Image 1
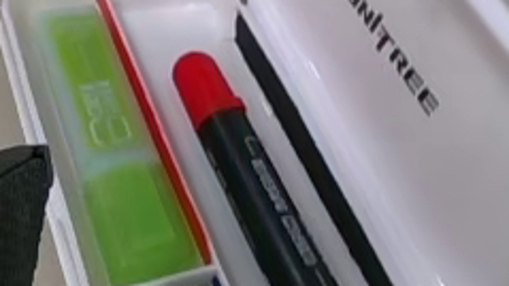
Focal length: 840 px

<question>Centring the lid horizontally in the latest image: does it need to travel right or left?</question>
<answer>left</answer>
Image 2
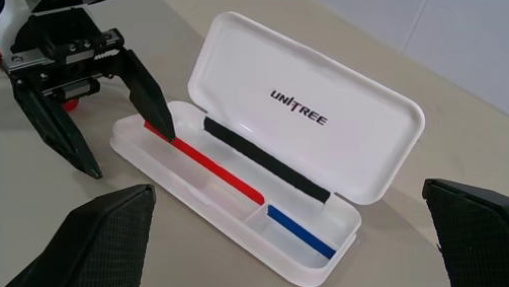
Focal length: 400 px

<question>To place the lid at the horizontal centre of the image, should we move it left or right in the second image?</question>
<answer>left</answer>
